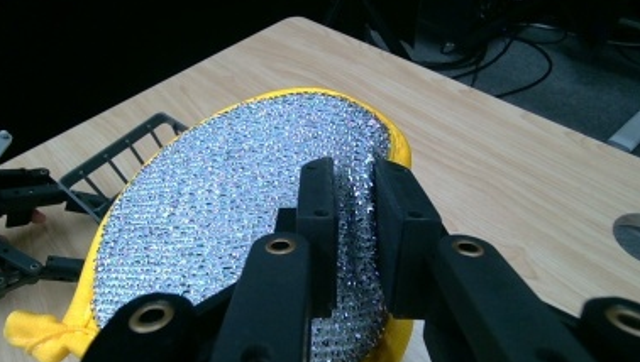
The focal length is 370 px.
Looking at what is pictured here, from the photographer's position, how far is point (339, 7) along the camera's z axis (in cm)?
135.1

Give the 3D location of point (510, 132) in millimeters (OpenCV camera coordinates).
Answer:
(196, -50, 375)

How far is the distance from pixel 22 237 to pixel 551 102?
4.995ft

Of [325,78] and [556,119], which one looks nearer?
[325,78]

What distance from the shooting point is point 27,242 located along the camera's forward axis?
0.354m

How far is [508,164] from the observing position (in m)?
0.348

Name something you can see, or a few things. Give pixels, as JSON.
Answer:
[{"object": "glittering mesh", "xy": [244, 195]}]

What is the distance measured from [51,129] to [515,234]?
3.130ft

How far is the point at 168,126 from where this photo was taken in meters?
0.444

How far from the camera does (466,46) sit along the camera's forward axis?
1.489 metres

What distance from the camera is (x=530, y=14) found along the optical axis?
1.608 metres

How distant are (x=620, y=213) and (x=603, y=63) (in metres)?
1.510

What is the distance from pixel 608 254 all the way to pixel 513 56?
149.5 cm

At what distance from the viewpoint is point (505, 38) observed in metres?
1.604

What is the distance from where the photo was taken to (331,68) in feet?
1.598

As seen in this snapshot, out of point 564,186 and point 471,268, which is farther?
point 564,186

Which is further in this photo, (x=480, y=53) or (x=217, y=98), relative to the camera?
(x=480, y=53)

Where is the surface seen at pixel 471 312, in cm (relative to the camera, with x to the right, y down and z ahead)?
(2.3, 2.0, 5.6)
